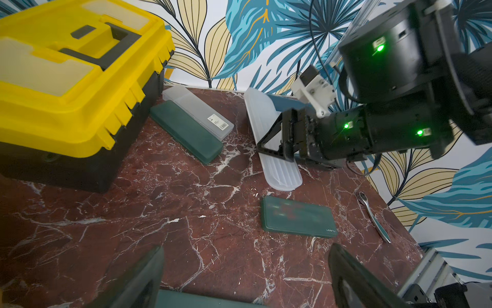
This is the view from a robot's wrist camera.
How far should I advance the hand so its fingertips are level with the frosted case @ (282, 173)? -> about 189 mm
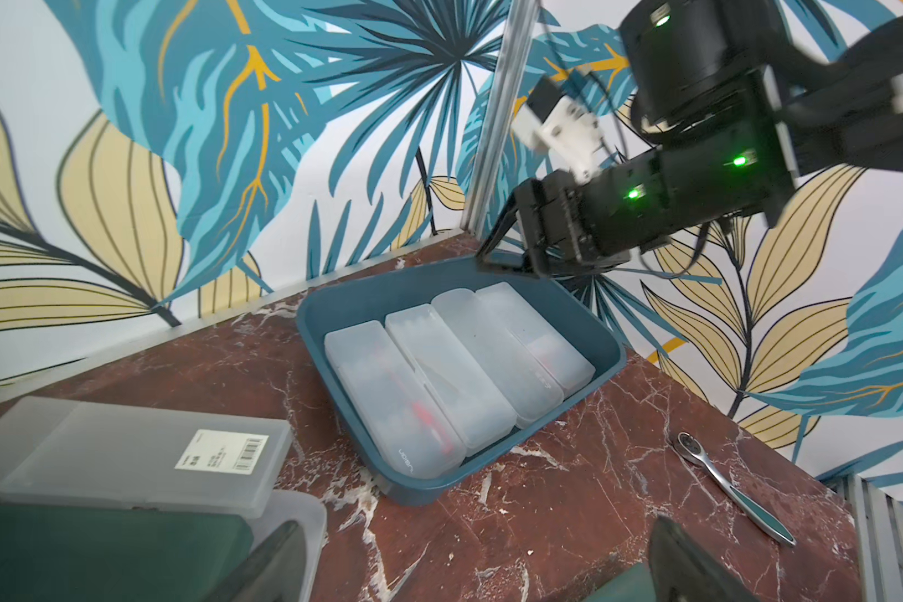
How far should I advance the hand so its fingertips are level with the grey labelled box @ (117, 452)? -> about 151 mm
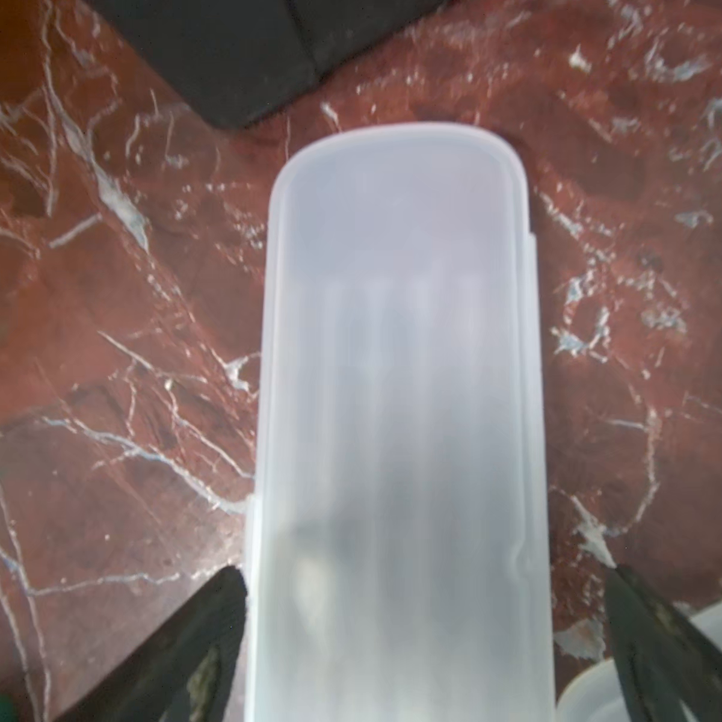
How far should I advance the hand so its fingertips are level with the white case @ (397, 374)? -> about 45 mm
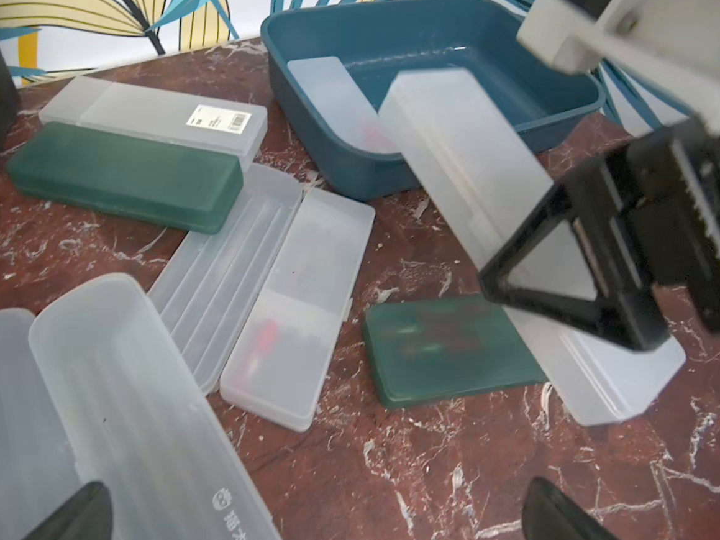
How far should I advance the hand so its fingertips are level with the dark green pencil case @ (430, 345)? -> about 195 mm
